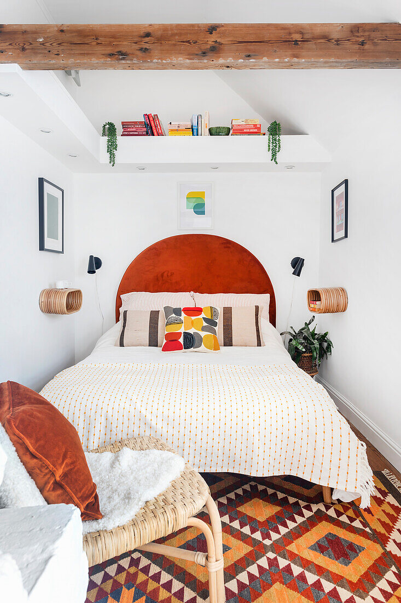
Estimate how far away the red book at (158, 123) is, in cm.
340.5
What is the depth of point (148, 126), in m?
3.40
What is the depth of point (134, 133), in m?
3.40
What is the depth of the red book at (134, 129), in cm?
339.6
